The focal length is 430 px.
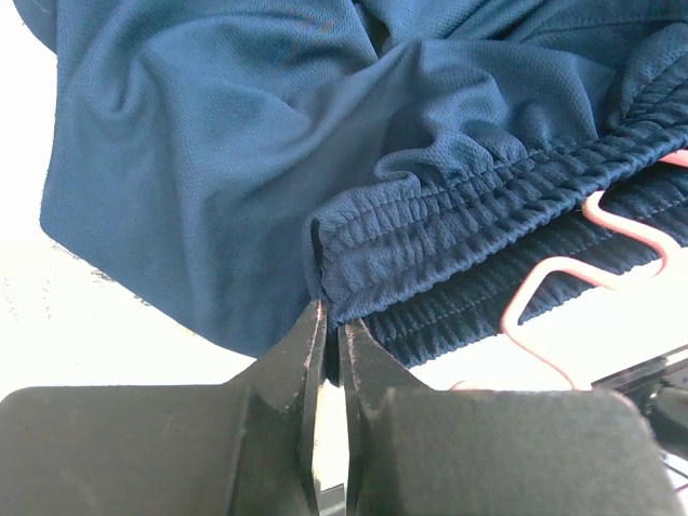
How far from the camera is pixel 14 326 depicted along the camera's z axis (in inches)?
7.30

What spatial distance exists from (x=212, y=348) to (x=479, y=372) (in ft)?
0.65

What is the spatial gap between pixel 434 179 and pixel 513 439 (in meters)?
0.14

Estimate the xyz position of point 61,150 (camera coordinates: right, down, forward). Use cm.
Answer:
(-11.5, -4.3, 16.8)

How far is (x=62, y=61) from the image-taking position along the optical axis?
0.532ft

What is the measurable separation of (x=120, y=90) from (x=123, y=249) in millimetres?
67

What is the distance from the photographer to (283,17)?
18.5cm

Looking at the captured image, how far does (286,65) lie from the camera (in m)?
0.19

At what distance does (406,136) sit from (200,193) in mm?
91

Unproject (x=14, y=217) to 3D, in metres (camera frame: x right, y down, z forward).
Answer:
(-0.145, -0.018, 0.182)

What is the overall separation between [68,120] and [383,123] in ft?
0.43

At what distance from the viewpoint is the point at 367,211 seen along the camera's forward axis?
0.525ft

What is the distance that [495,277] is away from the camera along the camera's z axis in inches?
6.22

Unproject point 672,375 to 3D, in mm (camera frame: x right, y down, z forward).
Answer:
(335, 120, 433)

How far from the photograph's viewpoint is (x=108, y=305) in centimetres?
20.1

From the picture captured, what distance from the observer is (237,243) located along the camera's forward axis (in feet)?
0.63

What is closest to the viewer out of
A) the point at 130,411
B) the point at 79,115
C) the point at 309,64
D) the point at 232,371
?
the point at 130,411

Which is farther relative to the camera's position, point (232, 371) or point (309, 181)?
point (232, 371)

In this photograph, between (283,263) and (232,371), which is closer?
(283,263)

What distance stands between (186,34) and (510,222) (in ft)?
0.49

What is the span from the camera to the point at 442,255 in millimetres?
152

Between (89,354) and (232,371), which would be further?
(232,371)

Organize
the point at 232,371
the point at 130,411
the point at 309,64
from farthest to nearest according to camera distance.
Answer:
the point at 232,371, the point at 309,64, the point at 130,411
